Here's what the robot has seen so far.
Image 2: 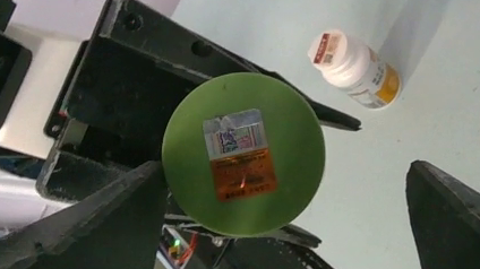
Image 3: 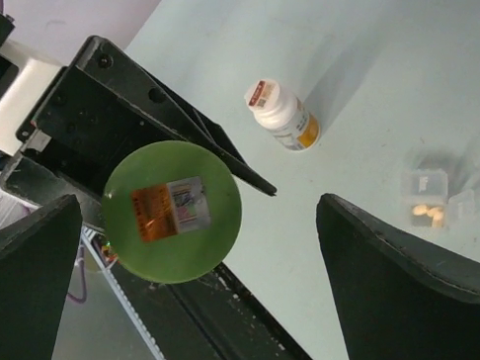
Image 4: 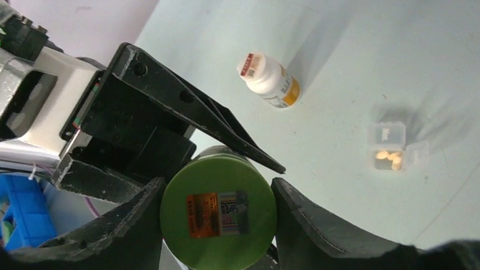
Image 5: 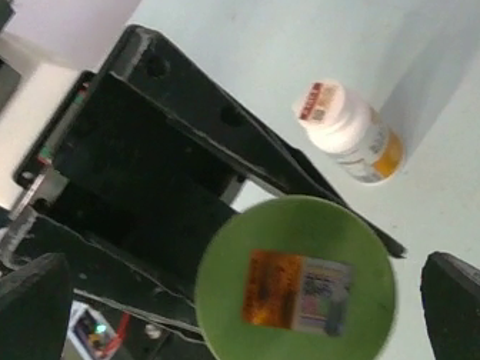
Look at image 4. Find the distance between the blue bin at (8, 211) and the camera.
around 78.7 centimetres
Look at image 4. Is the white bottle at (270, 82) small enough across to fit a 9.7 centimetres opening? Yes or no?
yes
